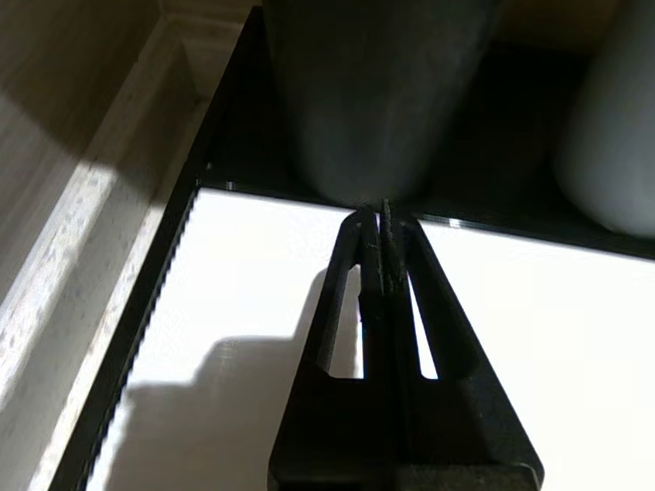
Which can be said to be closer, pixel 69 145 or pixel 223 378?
pixel 223 378

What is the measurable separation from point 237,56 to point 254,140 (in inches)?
2.00

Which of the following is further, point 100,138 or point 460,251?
point 100,138

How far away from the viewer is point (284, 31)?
0.426ft

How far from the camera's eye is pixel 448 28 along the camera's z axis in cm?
11.7

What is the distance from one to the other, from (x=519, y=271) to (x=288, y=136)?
0.09 m

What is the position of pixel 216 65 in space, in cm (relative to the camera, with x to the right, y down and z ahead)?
(-6.2, -10.0, 28.0)

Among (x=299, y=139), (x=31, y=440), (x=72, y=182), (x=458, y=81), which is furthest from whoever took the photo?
(x=72, y=182)

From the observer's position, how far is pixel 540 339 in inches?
6.29

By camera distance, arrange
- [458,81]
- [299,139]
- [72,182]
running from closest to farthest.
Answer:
[458,81] → [299,139] → [72,182]

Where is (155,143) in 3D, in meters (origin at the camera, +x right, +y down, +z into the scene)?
(-0.087, -0.052, 0.256)

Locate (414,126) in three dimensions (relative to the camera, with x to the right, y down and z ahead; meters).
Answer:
(0.026, -0.035, 0.148)

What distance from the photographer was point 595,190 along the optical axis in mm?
177

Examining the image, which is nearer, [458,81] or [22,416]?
[458,81]

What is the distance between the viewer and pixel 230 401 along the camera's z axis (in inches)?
5.86

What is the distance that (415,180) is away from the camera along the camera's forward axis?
0.17m

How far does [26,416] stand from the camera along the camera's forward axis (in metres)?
0.19

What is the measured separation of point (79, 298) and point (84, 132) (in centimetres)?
7.3

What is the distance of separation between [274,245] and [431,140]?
0.06 m

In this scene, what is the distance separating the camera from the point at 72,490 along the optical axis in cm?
13.8

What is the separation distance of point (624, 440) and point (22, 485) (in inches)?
8.28

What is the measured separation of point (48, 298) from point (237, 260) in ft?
0.27

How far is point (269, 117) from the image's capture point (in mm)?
206
